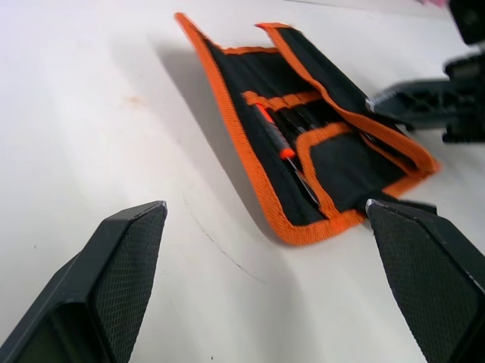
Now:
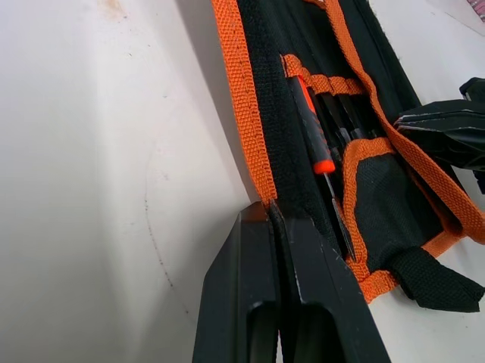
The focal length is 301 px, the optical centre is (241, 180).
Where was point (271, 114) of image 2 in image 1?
[257, 142]
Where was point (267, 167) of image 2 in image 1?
[263, 172]
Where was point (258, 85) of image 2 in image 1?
[244, 127]
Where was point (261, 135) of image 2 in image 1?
[254, 155]
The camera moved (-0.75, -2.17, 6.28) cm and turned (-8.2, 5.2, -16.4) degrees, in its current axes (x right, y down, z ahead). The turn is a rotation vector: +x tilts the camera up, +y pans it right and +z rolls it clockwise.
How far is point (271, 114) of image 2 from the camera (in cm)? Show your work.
Same point in image 1: (257, 142)
Lens distortion: small
Corrected for the turn = (257, 142) rotated by (8.2, -5.2, 16.4) degrees = (247, 100)
Shift in x = 247 - 271 = -24 px
Pixels from centre = 247 - 241 = 6 px
Depth = (focal length × move right - pixels from centre × move ahead) / shift = (301 × (-0.75) - 6 × 6.28) / (-24) = (-225.75 - 37.68) / (-24) = -263.43 / (-24) = 11.0 cm
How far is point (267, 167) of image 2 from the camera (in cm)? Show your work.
Same point in image 1: (263, 172)
Lens distortion: small
Corrected for the turn = (263, 172) rotated by (8.2, -5.2, 16.4) degrees = (244, 132)
Shift in y = 132 - 167 = -35 px
Pixels from centre = 132 - 180 = -48 px
Depth = (focal length × move down - pixels from centre × move ahead) / shift = (301 × (-2.17) - (-48) × 6.28) / (-35) = (-653.17 - (-301.44)) / (-35) = -351.73 / (-35) = 10.0 cm
